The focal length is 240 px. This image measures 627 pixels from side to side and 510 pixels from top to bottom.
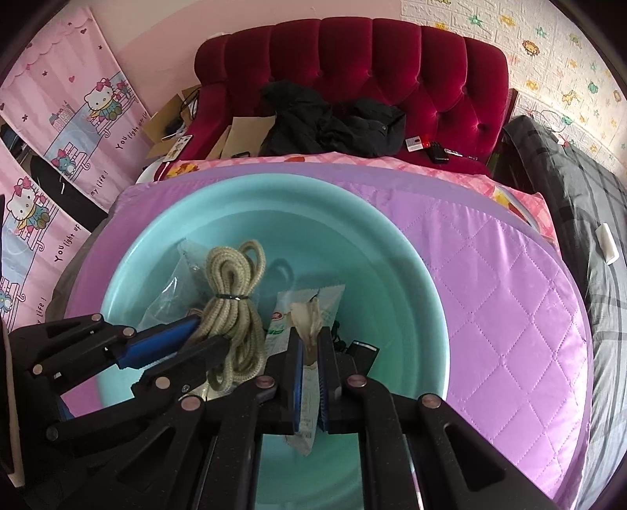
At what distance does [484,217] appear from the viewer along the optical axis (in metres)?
0.231

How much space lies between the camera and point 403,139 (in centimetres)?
77.0

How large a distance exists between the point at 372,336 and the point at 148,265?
207mm

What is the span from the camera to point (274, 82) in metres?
0.677

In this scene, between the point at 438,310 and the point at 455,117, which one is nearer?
the point at 438,310

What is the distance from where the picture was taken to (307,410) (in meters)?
0.149

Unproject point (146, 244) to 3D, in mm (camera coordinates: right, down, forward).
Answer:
(-147, -24, 181)

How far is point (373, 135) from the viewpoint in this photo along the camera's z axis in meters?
0.651

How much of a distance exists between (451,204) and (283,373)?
0.886ft

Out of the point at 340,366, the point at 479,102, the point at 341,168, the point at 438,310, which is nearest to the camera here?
the point at 340,366

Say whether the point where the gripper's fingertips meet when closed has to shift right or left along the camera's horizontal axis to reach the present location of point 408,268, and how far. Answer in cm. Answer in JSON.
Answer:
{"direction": "right", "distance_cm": 5.8}

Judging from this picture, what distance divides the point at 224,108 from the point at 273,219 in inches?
35.93

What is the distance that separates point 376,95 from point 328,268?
81.0 centimetres

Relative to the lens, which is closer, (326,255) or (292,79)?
(326,255)

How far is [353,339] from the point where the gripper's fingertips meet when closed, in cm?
8.2

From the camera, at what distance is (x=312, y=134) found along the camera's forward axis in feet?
2.181

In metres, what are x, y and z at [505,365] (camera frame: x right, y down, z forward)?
(0.194, 0.093, 0.166)

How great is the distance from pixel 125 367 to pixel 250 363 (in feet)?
0.250

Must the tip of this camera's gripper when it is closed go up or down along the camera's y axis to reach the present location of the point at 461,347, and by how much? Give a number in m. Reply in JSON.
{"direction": "down", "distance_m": 0.034}

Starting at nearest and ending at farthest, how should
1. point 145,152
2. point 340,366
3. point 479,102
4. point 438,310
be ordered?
point 340,366
point 438,310
point 479,102
point 145,152

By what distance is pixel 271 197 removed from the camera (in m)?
0.185

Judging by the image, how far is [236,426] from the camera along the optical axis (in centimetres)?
5.8

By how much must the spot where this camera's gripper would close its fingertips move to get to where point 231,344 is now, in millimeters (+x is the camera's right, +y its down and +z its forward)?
(-47, 6, 3)

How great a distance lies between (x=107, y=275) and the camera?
0.283 m

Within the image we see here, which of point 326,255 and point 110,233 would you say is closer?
point 326,255

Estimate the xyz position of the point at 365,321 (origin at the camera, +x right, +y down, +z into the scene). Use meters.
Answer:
(0.045, 0.040, 0.191)

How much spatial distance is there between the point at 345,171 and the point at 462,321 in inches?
8.94
